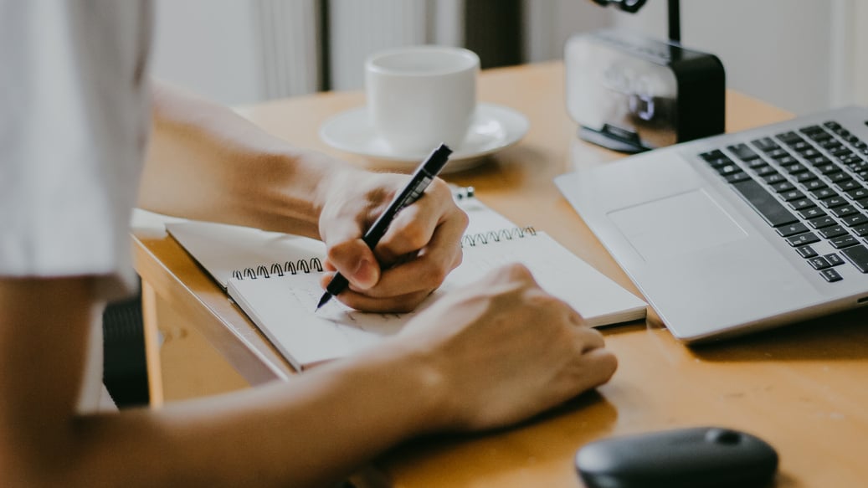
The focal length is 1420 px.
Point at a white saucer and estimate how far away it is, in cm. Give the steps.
Location: (464, 157)
Endpoints: (323, 140), (526, 133)
Size in pixels = sqrt((526 - 323)**2 + (140 - 133)**2) = 203 px
Actual size ~ 14.7 cm
Distance from the camera = focal length * actual size / size in pixels = 1420 * 14.7 / 203 = 102.8 cm
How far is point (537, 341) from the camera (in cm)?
68.1
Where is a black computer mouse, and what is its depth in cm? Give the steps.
Location: (678, 460)
Endpoints: (576, 462), (777, 459)
Size in pixels = sqrt((777 - 576)**2 + (462 - 459)**2) = 201 px
Actual size ~ 8.6 cm
Distance from the camera = focal length * actual size / size in pixels = 1420 * 8.6 / 201 = 60.8 cm
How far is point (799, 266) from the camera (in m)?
0.738
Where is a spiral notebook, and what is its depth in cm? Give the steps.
Location: (350, 331)
Endpoints: (214, 279), (645, 303)
Size in pixels = sqrt((645 - 214)**2 + (303 - 279)**2) = 432 px
Actual size ~ 24.0 cm
Distance from the camera = focal length * actual size / size in pixels = 1420 * 24.0 / 432 = 78.9 cm
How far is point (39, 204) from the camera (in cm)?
56.8
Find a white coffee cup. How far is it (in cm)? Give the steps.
Location: (421, 96)
Endpoints: (369, 114), (475, 78)
Size in pixels = sqrt((475 - 369)**2 + (114 - 78)**2) = 112 px
Actual size ~ 7.7 cm
Distance from the camera = focal length * actual size / size in pixels = 1420 * 7.7 / 112 = 97.6 cm
